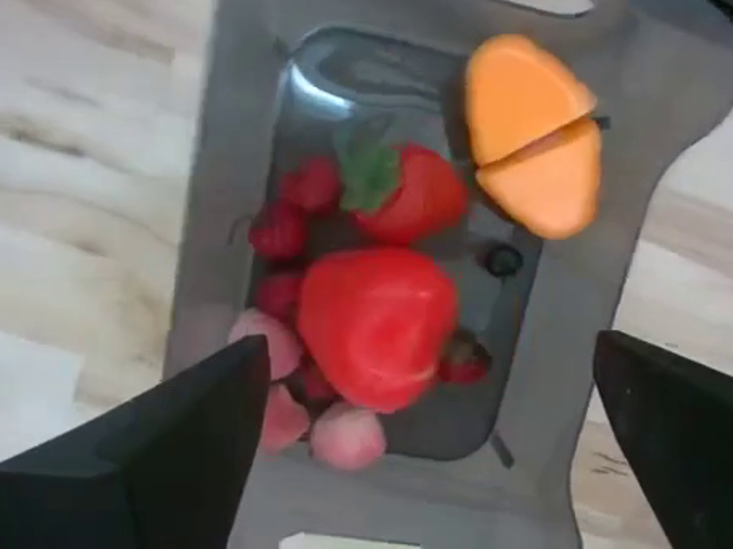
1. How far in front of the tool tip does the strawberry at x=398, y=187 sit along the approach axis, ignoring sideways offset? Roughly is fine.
3 in more.
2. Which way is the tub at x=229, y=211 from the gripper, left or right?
My answer: left.
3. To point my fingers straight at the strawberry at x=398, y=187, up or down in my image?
Camera frame says up.
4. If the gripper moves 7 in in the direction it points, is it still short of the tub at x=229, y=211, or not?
no
